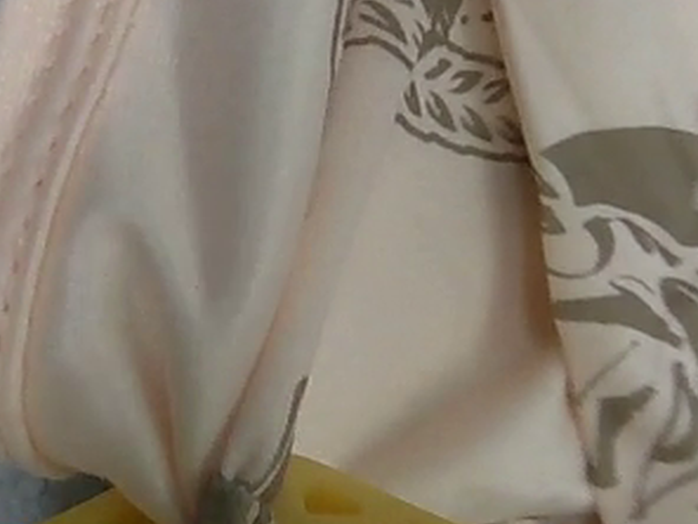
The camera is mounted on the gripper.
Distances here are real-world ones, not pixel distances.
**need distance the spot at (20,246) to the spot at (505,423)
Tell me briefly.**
Around 7.3 centimeters.

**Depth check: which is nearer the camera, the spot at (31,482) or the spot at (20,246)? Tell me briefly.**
The spot at (20,246).

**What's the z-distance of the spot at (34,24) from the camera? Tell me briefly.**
The spot at (34,24) sits about 8.0 centimeters away.

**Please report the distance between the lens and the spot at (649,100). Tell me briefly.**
Looks like 12.5 centimeters.

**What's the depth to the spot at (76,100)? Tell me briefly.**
7.8 centimeters.

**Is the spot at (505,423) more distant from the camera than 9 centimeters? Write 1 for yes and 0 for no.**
1

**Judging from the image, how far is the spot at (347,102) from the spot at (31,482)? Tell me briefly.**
It comes to 6.0 centimeters.

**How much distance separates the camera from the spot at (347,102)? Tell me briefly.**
It's roughly 11.2 centimeters from the lens.

